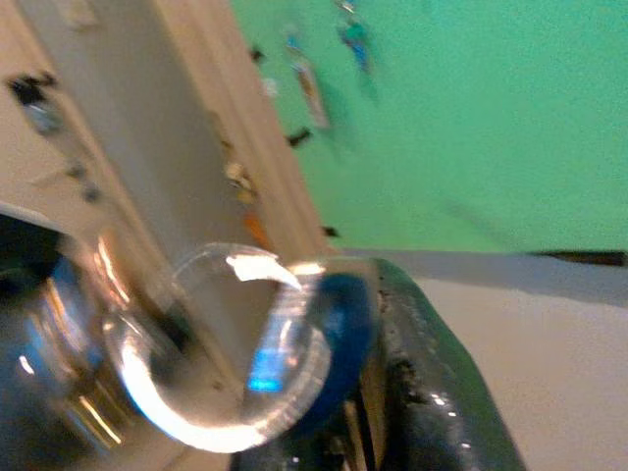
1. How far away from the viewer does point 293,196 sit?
87.6 cm
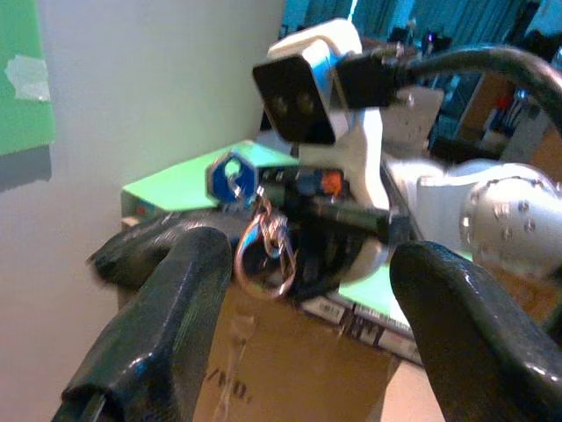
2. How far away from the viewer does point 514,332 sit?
6.1 cm
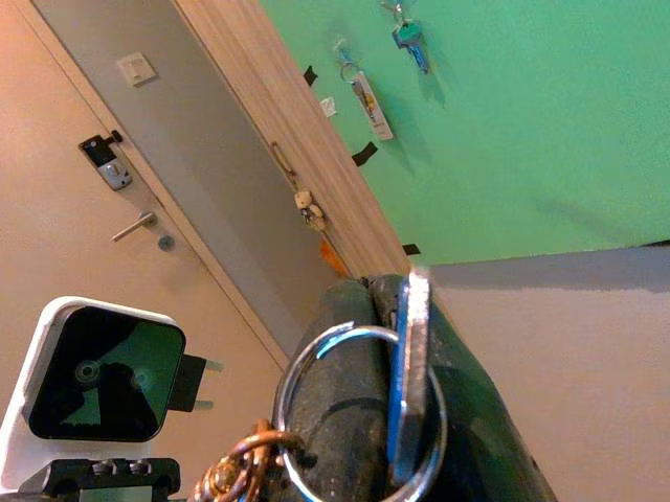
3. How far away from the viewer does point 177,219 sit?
119.6 cm
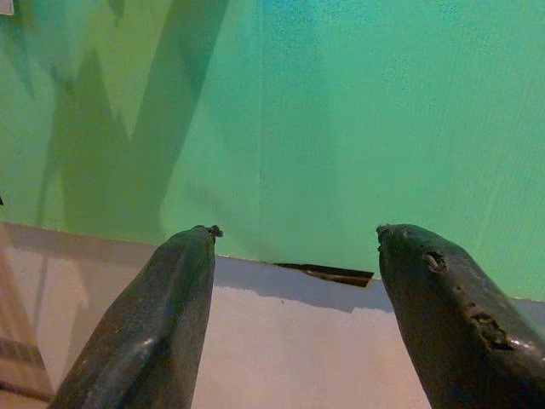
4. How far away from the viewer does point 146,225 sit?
29.7 cm
